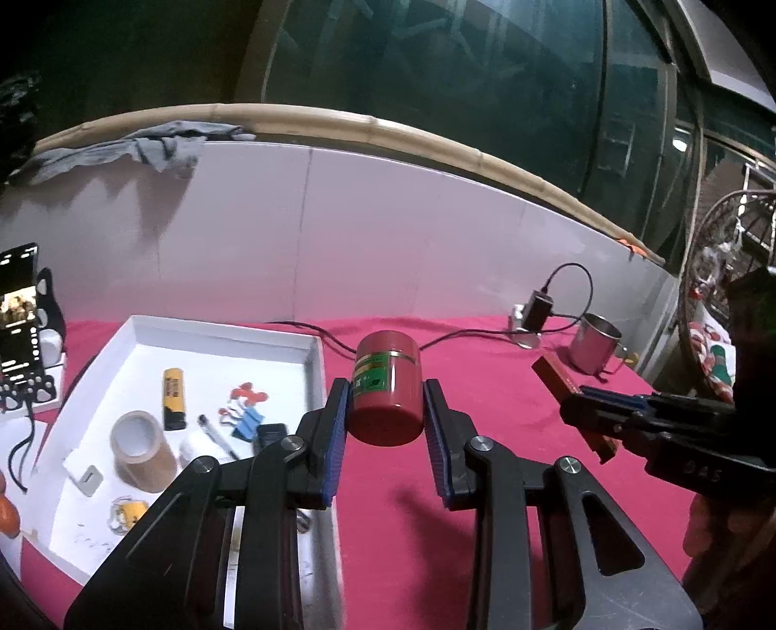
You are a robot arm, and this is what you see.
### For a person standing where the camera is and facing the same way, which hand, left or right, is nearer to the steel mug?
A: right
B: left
A

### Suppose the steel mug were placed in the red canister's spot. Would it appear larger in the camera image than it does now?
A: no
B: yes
B

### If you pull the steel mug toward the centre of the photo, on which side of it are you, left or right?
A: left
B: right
A

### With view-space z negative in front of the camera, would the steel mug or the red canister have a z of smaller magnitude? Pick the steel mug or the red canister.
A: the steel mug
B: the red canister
B

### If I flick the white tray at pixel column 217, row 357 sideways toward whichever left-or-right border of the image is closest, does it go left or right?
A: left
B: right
A

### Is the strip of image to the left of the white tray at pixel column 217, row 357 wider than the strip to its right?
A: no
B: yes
A

